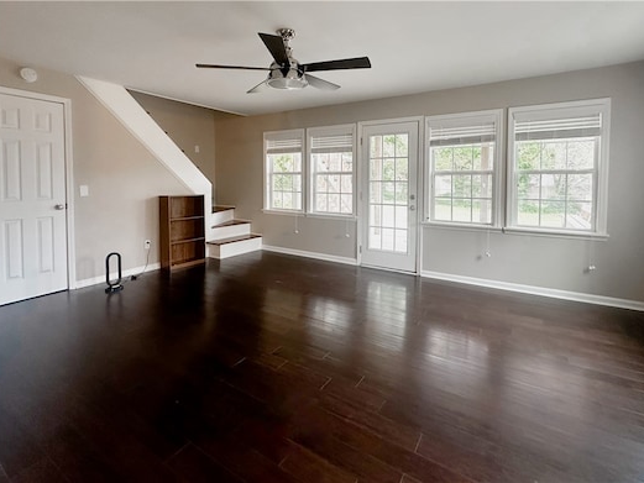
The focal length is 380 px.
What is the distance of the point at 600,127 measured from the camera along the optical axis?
13.2 feet

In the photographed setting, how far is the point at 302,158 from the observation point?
6.44 metres

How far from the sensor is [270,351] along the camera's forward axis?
2917 millimetres

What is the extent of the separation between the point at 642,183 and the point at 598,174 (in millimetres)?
382

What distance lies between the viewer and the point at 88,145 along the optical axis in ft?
15.0

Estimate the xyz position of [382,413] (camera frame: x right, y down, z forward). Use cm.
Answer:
(35, 98, 214)

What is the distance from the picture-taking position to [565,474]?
1.69 metres

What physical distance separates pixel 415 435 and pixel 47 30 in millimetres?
4095

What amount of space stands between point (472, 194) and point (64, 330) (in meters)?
4.71

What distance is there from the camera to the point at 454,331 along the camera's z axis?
333 cm

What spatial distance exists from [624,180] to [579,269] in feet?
3.41

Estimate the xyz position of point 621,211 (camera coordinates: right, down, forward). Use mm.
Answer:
(3179, -316, 3988)

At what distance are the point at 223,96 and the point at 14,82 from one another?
7.85 ft

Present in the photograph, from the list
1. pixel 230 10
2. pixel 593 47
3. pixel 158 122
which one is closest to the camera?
pixel 230 10

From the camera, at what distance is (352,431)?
1988 millimetres

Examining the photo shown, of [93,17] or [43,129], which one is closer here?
[93,17]

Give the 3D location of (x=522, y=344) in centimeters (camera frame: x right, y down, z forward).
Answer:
(165, 84, 309)

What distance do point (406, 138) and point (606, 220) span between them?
2.58 m

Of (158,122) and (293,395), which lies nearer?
(293,395)

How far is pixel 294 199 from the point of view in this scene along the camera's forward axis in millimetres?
6688

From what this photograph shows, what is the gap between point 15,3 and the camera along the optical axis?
2673mm

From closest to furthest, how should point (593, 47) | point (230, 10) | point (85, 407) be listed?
point (85, 407), point (230, 10), point (593, 47)

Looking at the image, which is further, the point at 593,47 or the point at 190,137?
the point at 190,137
